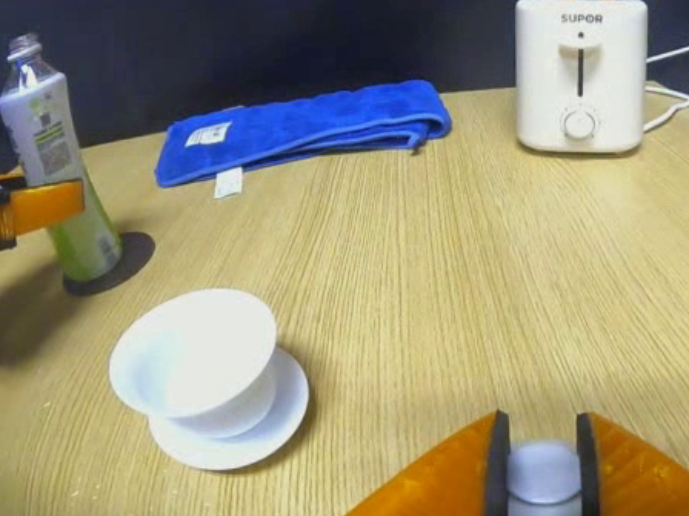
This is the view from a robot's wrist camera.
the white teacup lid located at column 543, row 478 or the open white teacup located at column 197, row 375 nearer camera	The white teacup lid
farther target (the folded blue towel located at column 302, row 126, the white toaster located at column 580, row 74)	The folded blue towel
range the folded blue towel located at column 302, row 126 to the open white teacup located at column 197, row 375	38.5 cm
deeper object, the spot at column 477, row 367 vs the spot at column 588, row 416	The spot at column 477, row 367
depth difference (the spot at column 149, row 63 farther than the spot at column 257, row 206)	21.4 cm
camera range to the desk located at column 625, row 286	25.2 cm
